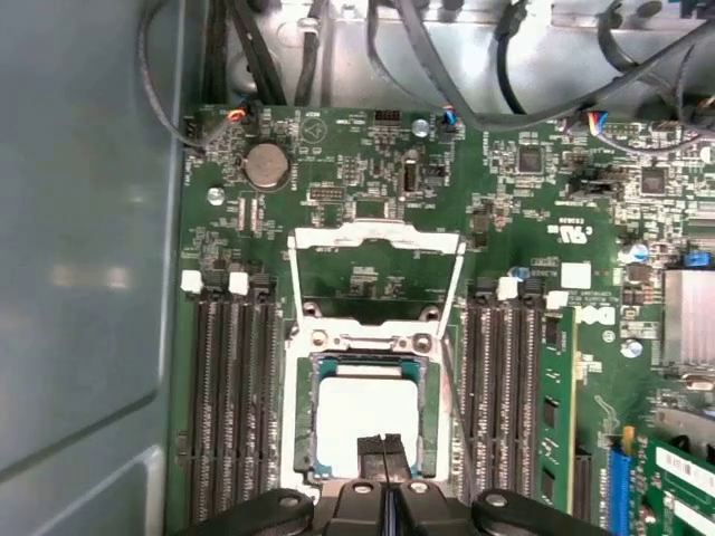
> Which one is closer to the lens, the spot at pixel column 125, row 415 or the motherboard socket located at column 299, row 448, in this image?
spot at pixel column 125, row 415
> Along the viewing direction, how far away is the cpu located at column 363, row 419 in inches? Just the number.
7.6
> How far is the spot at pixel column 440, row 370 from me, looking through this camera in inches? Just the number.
7.9
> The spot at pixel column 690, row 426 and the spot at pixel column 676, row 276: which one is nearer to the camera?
spot at pixel column 690, row 426
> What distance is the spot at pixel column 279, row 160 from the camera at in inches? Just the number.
7.9
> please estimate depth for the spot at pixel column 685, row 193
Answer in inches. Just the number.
8.1
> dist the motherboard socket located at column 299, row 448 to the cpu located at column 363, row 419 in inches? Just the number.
1.3
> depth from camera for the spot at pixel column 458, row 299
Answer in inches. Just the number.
8.0
